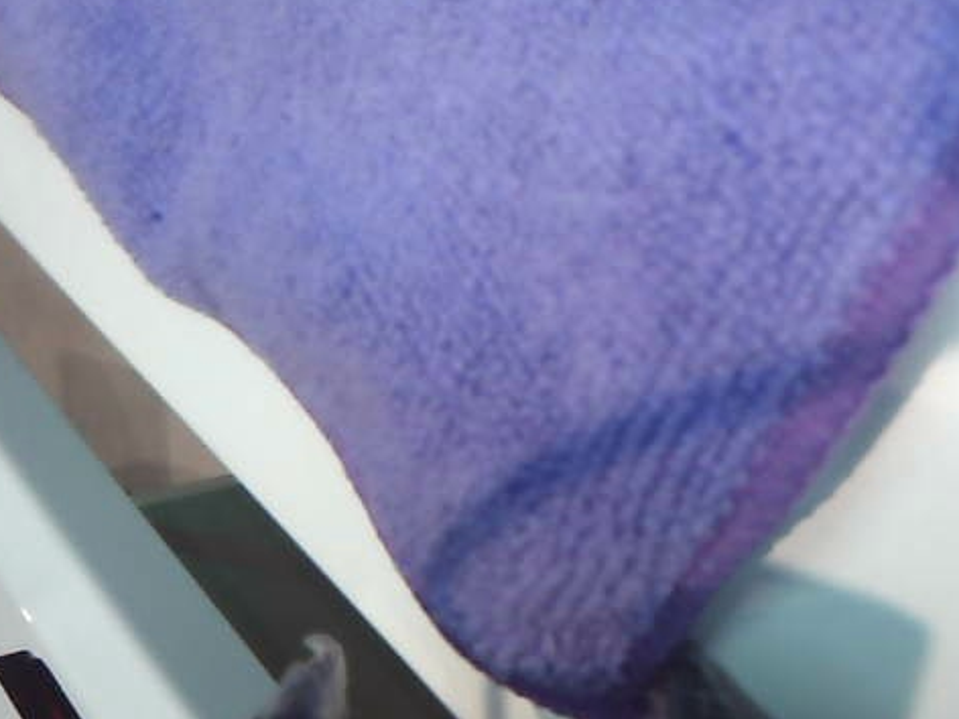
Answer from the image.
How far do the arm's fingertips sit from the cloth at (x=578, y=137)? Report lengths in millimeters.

55

